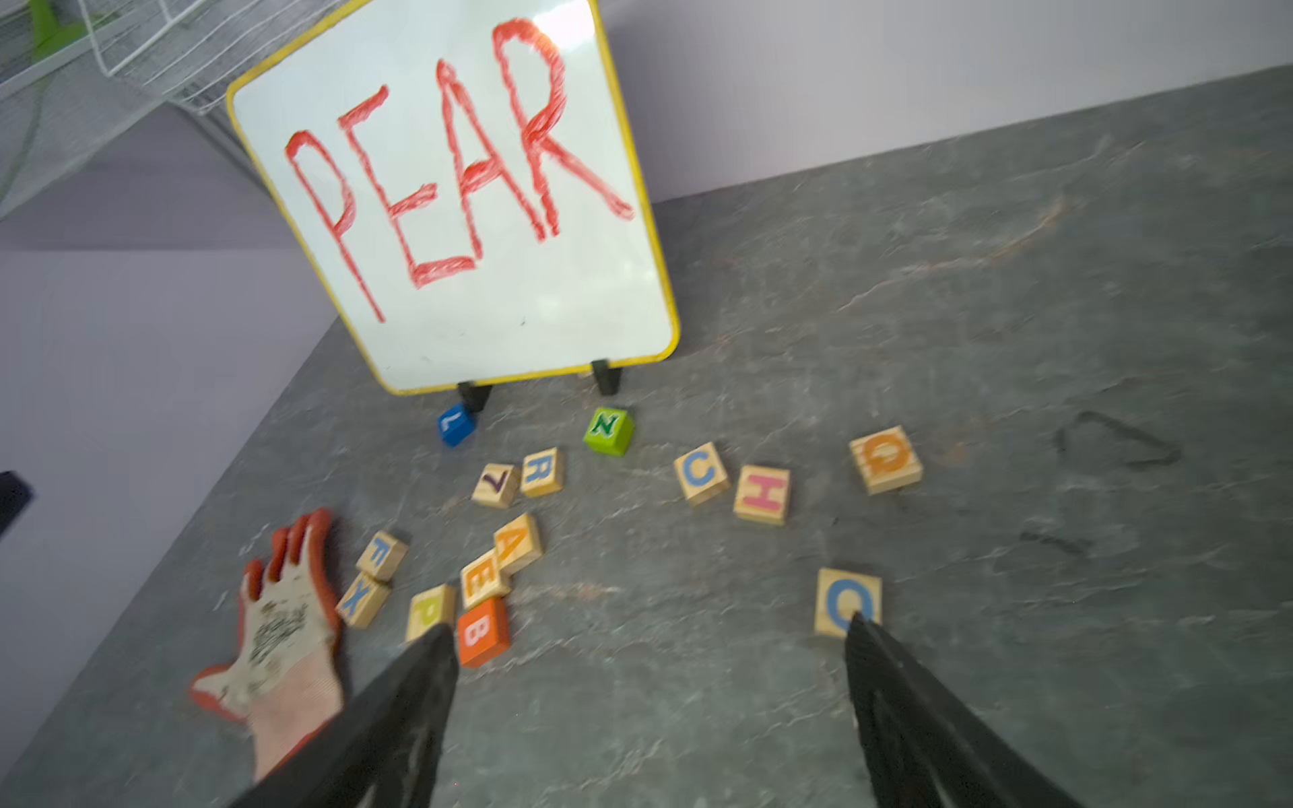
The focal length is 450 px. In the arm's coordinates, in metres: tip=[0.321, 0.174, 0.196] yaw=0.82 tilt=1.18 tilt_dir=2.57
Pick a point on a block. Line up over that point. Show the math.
Block: pixel (846, 590)
Where the gripper would land: (791, 731)
Offset right in the picture ~ 0.042 m
Offset up in the picture ~ 0.055 m
Picture right, in the arm's axes = (cos(yaw), sin(yaw)) = (cos(0.82), sin(0.82)) = (0.682, 0.731)
Picture up, in the arm's axes = (-sin(yaw), cos(yaw)) = (-0.731, 0.682)
Move = offset right * picture right + offset up * picture up = 0.042 * (0.682, 0.731) + 0.055 * (-0.731, 0.682) = (-0.012, 0.068) m
Target = tip + move = (0.321, 0.174) + (-0.012, 0.068) = (0.309, 0.242) m
Length of the move = sqrt((-0.012)**2 + 0.068**2) = 0.069 m
Lined up to begin with (within 0.02 m)? 0.069 >= 0.02, so no
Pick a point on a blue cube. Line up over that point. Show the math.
Blue cube: pixel (455, 422)
Where the gripper would land: (791, 731)
Offset right in the picture ~ -0.267 m
Offset up in the picture ~ 0.229 m
Picture right, in the arm's axes = (cos(yaw), sin(yaw)) = (cos(0.82), sin(0.82)) = (0.682, 0.731)
Picture up, in the arm's axes = (-sin(yaw), cos(yaw)) = (-0.731, 0.682)
Move = offset right * picture right + offset up * picture up = -0.267 * (0.682, 0.731) + 0.229 * (-0.731, 0.682) = (-0.349, -0.039) m
Target = tip + move = (0.321, 0.174) + (-0.349, -0.039) = (-0.028, 0.135) m
Length of the move = sqrt((-0.349)**2 + (-0.039)**2) = 0.351 m
Lined up to begin with (within 0.02 m)? 0.351 >= 0.02, so no
